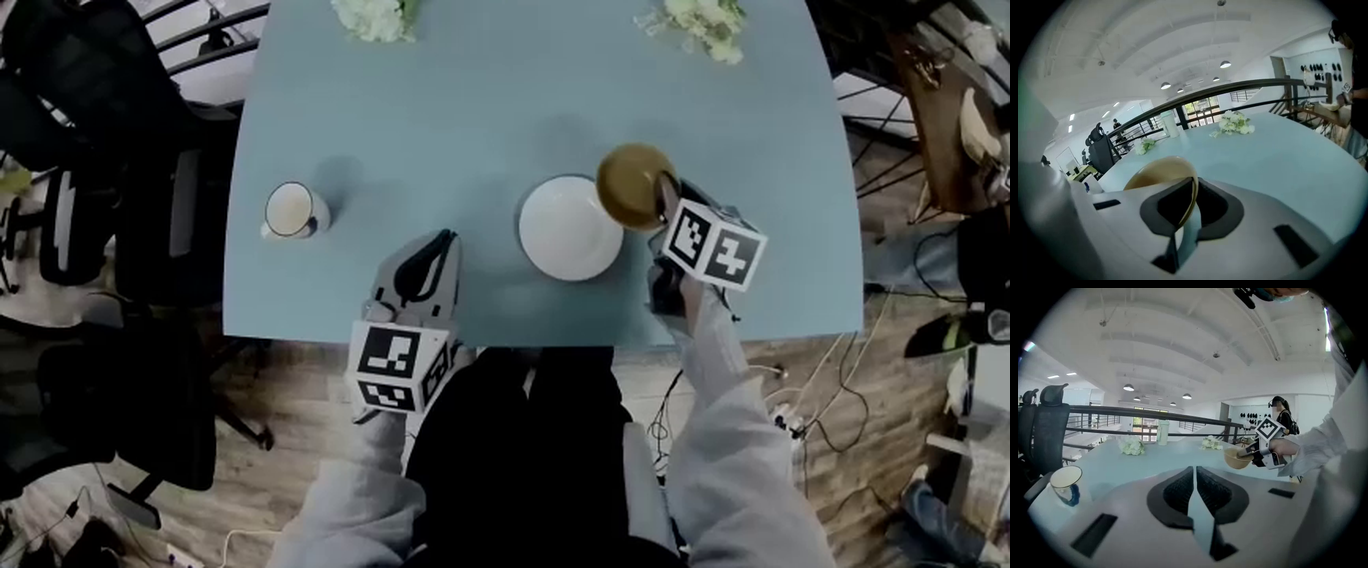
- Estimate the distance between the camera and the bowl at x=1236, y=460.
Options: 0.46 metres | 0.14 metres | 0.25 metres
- 0.25 metres
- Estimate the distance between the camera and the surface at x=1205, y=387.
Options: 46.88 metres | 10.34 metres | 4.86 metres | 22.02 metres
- 4.86 metres
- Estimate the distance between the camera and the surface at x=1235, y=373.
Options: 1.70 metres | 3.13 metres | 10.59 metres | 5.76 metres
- 3.13 metres
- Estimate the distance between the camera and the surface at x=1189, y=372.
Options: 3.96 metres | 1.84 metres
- 3.96 metres
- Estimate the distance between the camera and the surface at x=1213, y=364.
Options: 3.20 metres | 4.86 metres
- 3.20 metres
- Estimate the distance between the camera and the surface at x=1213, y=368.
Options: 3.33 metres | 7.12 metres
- 3.33 metres
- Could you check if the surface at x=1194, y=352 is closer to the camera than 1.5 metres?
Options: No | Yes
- No
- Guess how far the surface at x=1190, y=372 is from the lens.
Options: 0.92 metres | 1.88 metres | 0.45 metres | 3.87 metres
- 3.87 metres
